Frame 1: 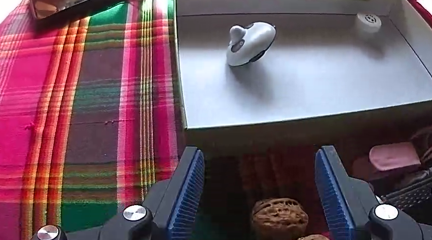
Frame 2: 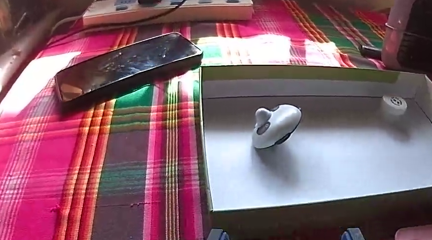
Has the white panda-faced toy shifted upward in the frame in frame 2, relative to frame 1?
No
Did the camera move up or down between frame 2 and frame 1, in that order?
Down
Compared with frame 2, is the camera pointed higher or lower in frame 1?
Lower
